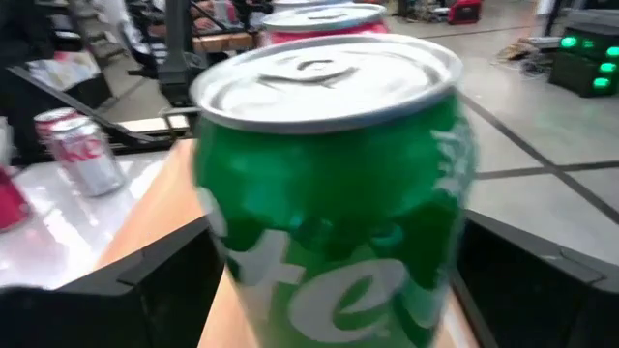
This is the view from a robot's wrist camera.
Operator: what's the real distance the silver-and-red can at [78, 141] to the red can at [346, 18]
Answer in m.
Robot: Roughly 0.51 m in a straight line.
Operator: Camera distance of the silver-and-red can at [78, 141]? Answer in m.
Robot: That's 0.48 m.
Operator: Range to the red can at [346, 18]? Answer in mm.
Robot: I'd say 134 mm.
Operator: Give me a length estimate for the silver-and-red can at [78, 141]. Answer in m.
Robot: 0.13 m end to end.
